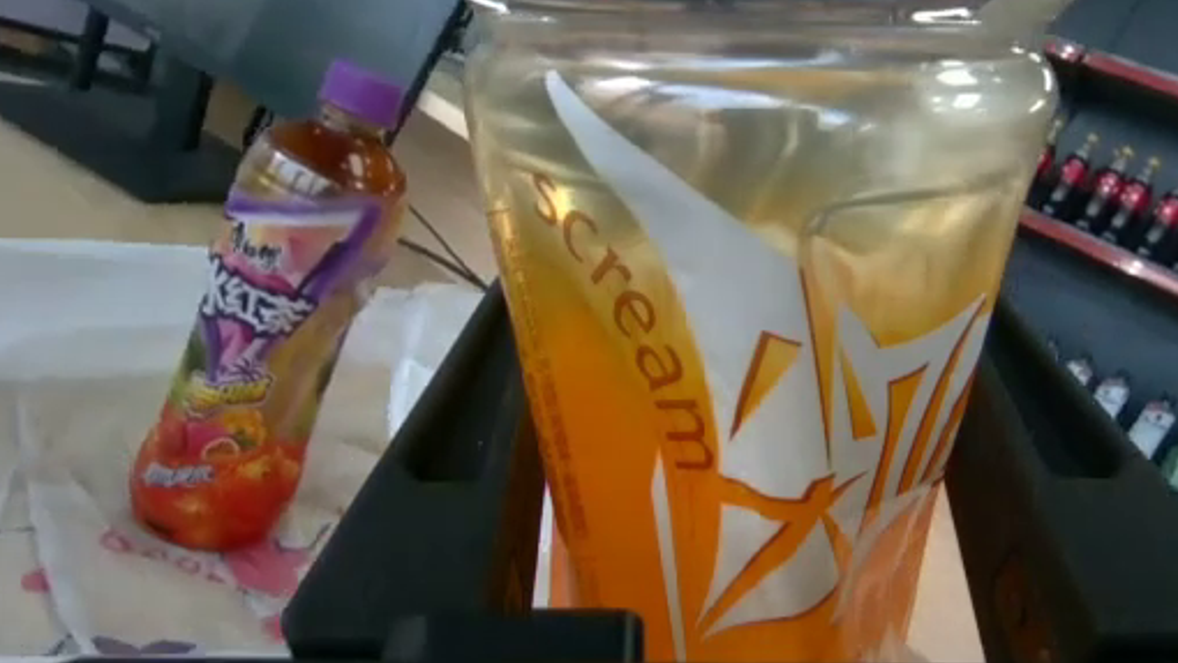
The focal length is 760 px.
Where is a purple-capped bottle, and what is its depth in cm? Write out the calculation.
Position in the image: (259, 377)
Endpoints: (180, 546), (369, 74)
Span in pixels = √((369 - 180)² + (546 - 74)²) = 508 px
True span ≈ 22.1 cm
Distance = focal length × true span / span in pixels = 760 × 22.1 / 508 = 33.1 cm
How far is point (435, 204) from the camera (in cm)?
78.5
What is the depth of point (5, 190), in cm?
55.0
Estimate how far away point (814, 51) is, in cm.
7.0
